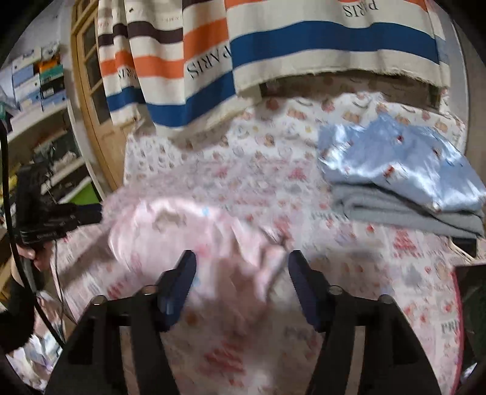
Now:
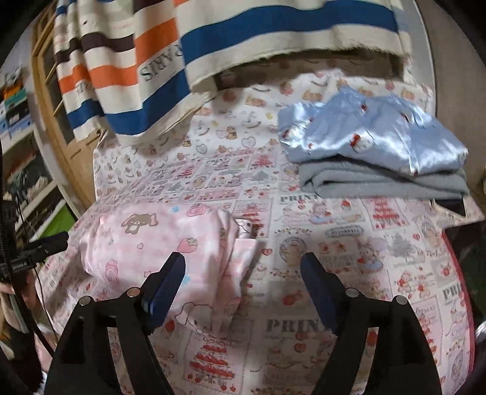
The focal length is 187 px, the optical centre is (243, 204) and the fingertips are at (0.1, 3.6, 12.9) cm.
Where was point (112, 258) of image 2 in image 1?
[140, 246]
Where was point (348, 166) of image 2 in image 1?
[378, 194]
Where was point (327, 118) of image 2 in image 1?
[365, 145]
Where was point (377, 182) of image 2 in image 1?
[402, 213]
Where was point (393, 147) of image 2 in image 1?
[421, 183]
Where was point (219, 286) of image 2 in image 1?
[243, 289]
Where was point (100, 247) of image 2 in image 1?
[126, 232]
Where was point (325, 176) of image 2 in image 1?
[355, 200]
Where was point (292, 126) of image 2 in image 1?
[332, 147]
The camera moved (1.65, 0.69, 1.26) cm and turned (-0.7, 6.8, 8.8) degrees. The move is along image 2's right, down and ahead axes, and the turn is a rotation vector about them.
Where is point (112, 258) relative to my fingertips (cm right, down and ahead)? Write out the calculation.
In image 1: (140, 246)
Lens distortion: too large to triangulate
Depth by eye: about 16.3 cm
Right of the camera: about -14.4 cm
Down from the camera: about 5.9 cm
From the fingertips = (right, down, depth) - fingertips = (-14.4, 5.9, 16.3) - (0.1, 3.6, 12.9) = (-14.5, 2.3, 3.4) cm
Would the fingertips close on that exact spot? no
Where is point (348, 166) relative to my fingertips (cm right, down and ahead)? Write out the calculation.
In image 1: (378, 194)
Lens distortion: too large to triangulate
Depth by eye: about 20.3 cm
Right of the camera: about 13.1 cm
Down from the camera: about -4.8 cm
From the fingertips = (right, down, depth) - fingertips = (13.1, -4.8, 20.3) - (0.1, 3.6, 12.9) = (13.0, -8.4, 7.4) cm
Would the fingertips close on that exact spot? no
